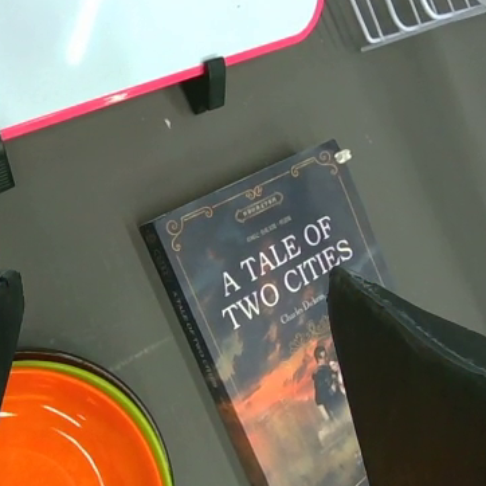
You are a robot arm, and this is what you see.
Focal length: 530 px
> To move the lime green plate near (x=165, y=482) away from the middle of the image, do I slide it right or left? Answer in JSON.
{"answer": "left"}
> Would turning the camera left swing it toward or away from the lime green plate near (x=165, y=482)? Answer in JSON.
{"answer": "toward"}
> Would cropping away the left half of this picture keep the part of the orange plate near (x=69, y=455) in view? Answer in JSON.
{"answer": "no"}
